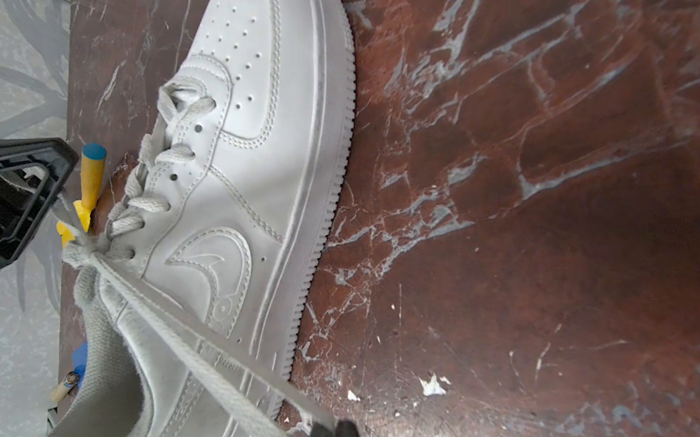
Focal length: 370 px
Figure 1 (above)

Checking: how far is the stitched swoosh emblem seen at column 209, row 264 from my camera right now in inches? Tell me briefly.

The depth is 6.9 inches.

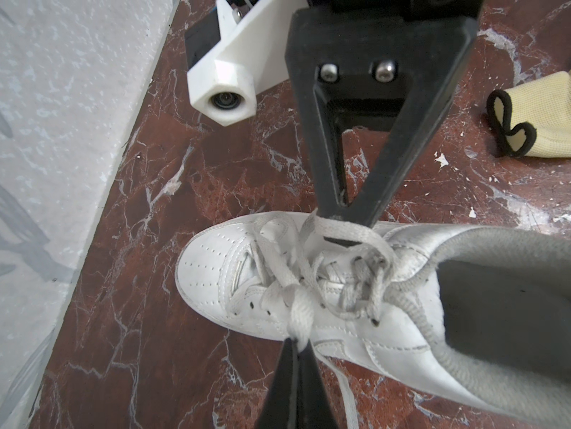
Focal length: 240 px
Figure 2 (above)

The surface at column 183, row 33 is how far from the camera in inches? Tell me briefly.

Roughly 15.4 inches.

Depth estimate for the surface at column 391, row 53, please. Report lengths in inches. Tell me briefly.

Roughly 3.2 inches from the viewpoint.

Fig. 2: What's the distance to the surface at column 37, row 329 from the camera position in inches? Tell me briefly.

Looks like 12.2 inches.

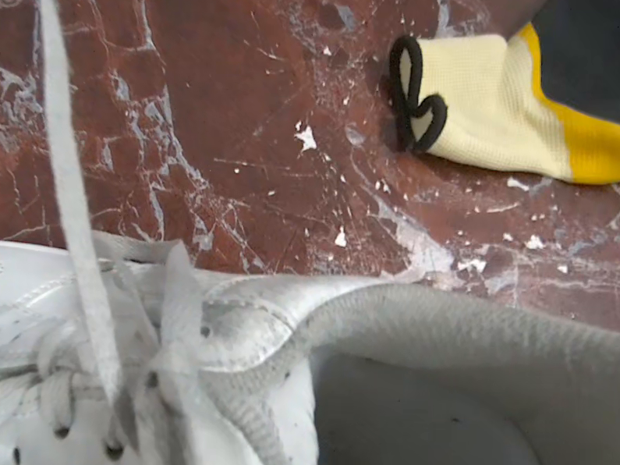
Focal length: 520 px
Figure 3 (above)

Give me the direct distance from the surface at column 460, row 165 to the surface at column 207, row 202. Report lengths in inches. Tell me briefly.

~4.8 inches

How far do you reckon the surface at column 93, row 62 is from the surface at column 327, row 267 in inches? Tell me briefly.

~5.8 inches

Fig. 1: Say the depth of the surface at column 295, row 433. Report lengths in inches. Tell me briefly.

8.9 inches from the camera.

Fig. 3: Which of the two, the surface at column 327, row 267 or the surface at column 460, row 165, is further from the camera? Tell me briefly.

The surface at column 460, row 165, I'd say.

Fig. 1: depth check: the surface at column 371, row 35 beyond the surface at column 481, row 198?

yes

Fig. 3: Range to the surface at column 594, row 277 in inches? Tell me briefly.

The camera is 10.0 inches from the surface at column 594, row 277.

